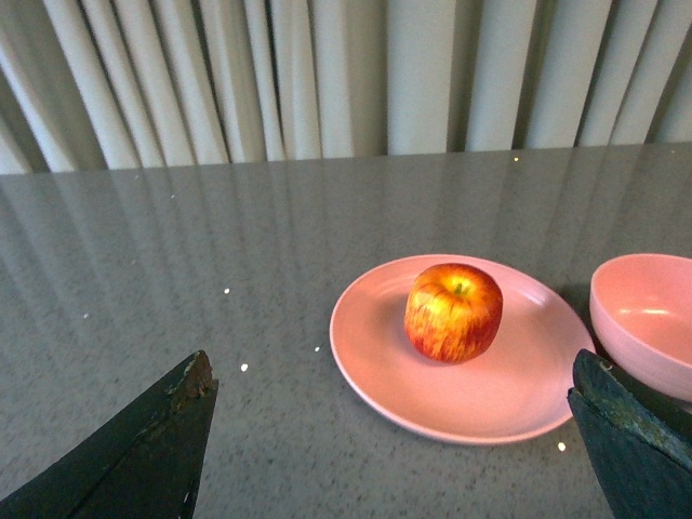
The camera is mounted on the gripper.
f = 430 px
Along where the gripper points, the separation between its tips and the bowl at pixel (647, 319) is 210 mm.
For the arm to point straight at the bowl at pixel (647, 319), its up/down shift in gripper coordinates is 149 mm down.
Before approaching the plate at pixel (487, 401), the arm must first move 90 mm to the right and 164 mm down.
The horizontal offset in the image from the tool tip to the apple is 64 mm to the right.
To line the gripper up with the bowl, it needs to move 244 mm to the right.
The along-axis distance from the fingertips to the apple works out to 158 mm.
